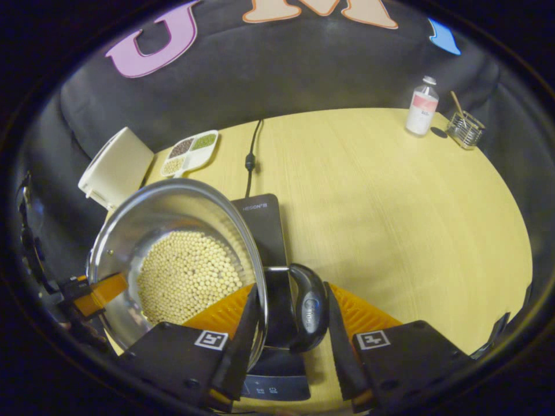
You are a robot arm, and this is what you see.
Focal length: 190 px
> For this photo, is the bench at pixel (384, 219) or the steel pot at pixel (176, 266) closer to the camera?
steel pot
> Of the induction cooktop at pixel (263, 231) and pixel (231, 330), which is a longer way from the camera?
induction cooktop at pixel (263, 231)
> the camera and pixel (168, 284) more than 40 cm apart?
no
> Along the viewing direction, how far away is pixel (273, 296) (cm)? Leave out the unit.
15.9
> From the camera, how far is pixel (230, 296) (cm)? Leave out the unit.
12.0
> Camera-to-pixel (163, 275) range (cm)? Leave out the unit.
19.3
> What's the depth to pixel (259, 286) (cm)? Leave out the unit.
12.3
